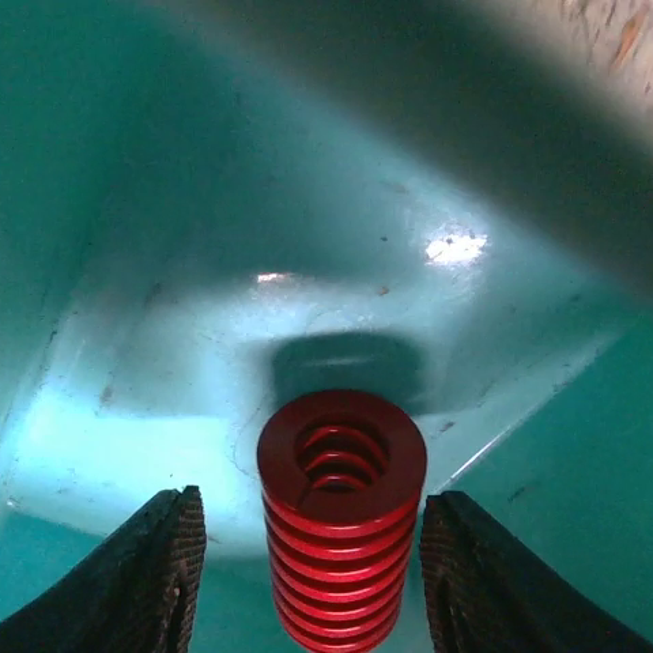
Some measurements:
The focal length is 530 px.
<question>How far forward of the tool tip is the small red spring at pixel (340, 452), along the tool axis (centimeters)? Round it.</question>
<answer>Still 1 cm.</answer>
